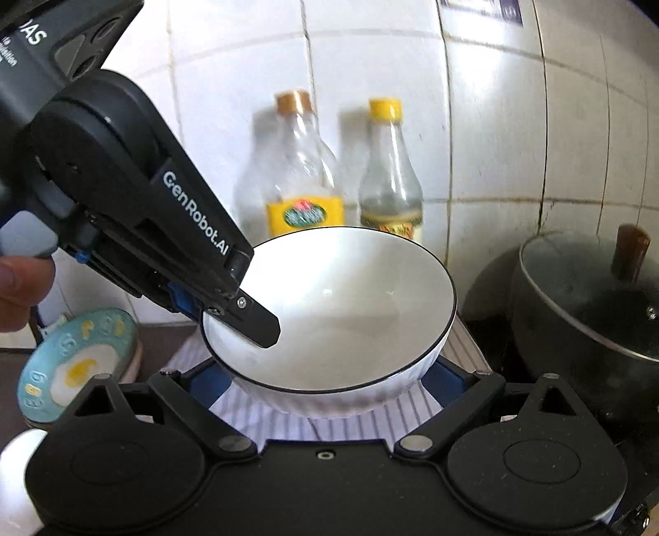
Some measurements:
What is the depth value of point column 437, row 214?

Approx. 35.7 centimetres

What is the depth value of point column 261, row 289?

Approx. 16.7 centimetres

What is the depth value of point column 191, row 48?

Approx. 23.8 centimetres

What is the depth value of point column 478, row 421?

Approx. 6.9 centimetres

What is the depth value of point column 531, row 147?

Approx. 30.9 centimetres

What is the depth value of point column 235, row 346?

Approx. 13.3 centimetres

